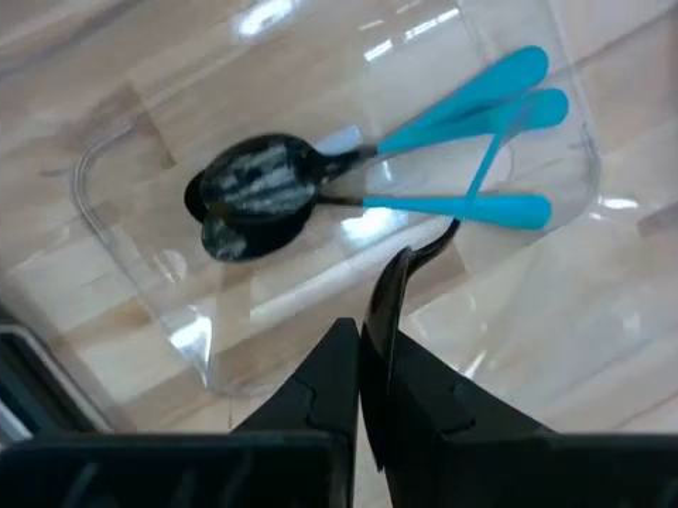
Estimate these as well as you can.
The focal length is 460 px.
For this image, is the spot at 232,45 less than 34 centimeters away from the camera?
yes
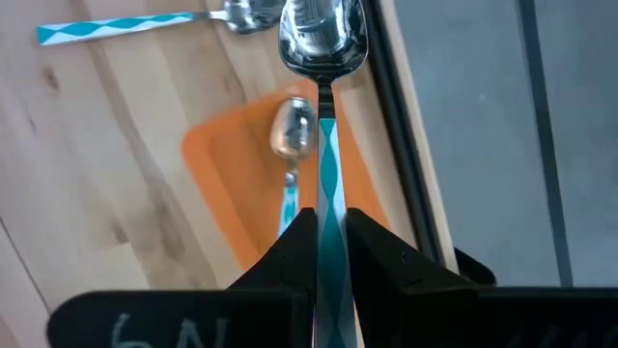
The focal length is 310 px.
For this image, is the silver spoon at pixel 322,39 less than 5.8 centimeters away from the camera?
no
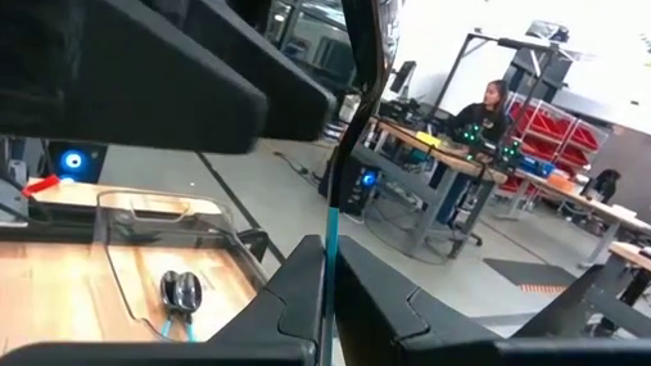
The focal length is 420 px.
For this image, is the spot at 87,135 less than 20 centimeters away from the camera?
yes
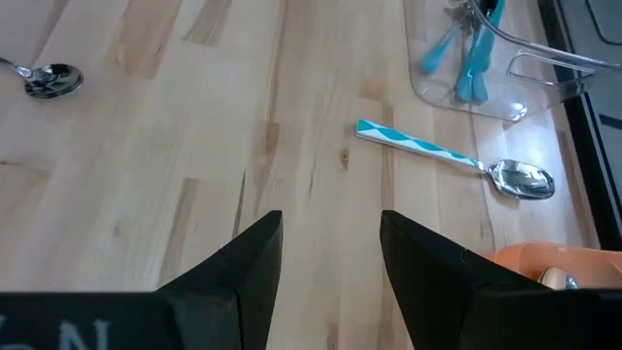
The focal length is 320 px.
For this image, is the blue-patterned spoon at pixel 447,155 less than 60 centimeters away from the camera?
yes
